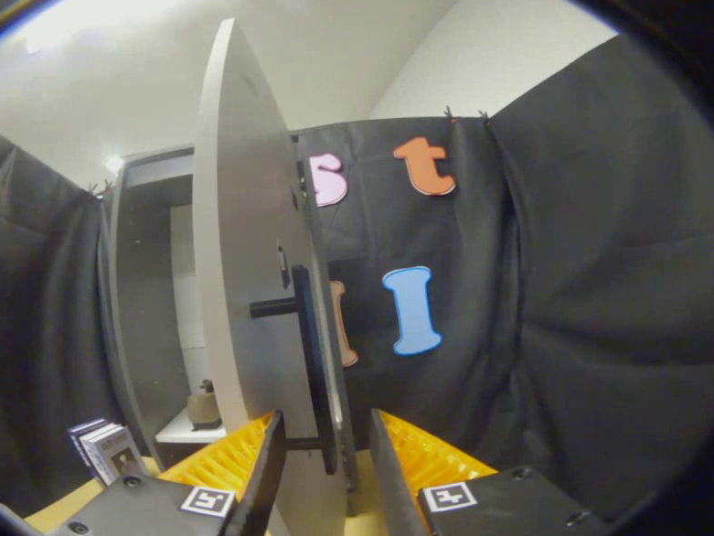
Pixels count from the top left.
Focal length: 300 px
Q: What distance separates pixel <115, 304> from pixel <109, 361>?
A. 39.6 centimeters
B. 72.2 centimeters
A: B
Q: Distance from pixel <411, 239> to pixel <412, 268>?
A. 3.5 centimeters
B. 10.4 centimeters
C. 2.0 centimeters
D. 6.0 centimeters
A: B
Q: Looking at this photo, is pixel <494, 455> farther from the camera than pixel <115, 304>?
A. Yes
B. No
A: A
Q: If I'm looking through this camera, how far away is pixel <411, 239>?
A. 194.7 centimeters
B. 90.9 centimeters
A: B
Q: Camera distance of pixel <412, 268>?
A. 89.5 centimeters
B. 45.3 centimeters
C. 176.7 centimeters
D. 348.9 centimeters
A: A
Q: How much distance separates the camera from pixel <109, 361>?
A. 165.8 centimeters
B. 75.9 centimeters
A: B
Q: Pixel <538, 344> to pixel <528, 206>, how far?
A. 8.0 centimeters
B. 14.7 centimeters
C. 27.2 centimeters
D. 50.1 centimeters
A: D
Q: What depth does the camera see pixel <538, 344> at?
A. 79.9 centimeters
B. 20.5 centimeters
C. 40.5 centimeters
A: A
